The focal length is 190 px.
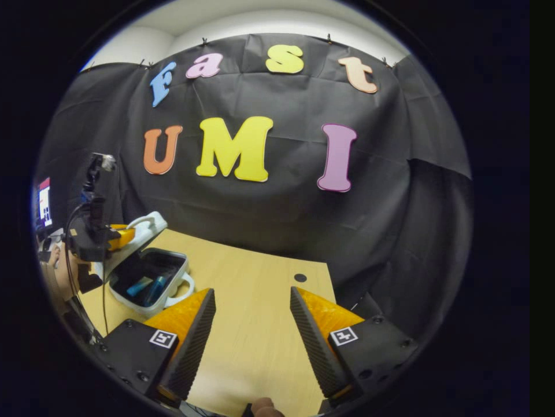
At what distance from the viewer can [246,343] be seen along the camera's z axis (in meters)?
0.356

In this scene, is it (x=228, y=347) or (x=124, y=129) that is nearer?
(x=228, y=347)

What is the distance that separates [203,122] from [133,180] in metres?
0.724

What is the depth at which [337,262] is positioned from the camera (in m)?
0.876

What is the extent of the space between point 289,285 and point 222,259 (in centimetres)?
32.3

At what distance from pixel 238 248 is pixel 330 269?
506 millimetres

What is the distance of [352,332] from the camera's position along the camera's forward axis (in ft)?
0.218

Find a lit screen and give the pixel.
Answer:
(44, 205)

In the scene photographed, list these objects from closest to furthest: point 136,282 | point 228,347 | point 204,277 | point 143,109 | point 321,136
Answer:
point 228,347 < point 136,282 < point 204,277 < point 321,136 < point 143,109

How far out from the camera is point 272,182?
30.34 inches

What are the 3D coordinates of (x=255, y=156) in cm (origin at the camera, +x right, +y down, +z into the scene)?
(-8.9, -25.5, 75.6)

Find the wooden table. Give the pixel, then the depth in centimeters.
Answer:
(252, 347), 34.2 centimeters

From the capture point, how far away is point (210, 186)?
816mm

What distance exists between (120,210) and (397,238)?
6.260ft

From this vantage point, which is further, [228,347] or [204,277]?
[204,277]

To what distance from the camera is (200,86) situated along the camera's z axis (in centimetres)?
71.8

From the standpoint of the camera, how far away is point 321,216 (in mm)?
817

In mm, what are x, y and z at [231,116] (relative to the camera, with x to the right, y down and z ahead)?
(-198, -485, 725)

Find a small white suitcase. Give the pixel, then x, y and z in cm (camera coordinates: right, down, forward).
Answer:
(136, 306), at (-39.4, 32.4, 33.1)
